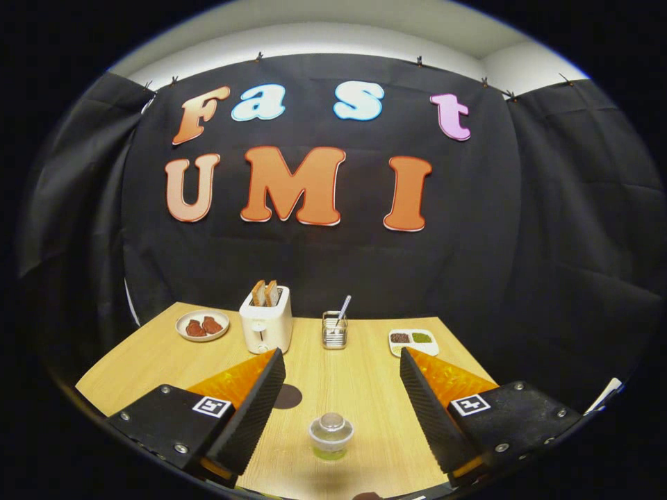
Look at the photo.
point (265, 251) distance to camera (m) = 0.784
range to point (412, 193) (m) = 0.720
real distance point (416, 171) to point (199, 174) (m) = 0.798
camera depth of point (413, 147) (m) = 0.687
